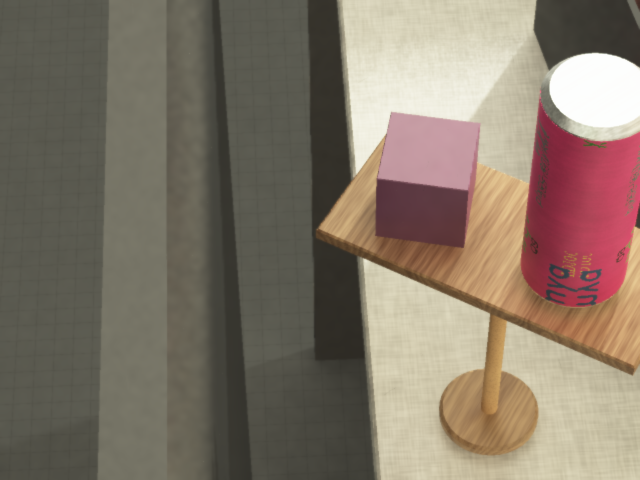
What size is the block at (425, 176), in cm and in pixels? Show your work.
Actual size ~ 6.4 cm
Edges: (417, 241), (434, 117)
Size in pixels = sqrt((434 - 417)**2 + (241 - 117)**2) = 125 px
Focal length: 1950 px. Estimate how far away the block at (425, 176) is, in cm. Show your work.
Distance = focal length * actual size / size in pixels = 1950 * 6.4 / 125 = 99.8 cm
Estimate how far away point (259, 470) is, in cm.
218.1
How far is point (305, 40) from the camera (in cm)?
259.6
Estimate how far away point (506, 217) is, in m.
1.007
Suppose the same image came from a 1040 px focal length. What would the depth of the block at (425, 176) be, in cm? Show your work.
Distance = focal length * actual size / size in pixels = 1040 * 6.4 / 125 = 53.2 cm
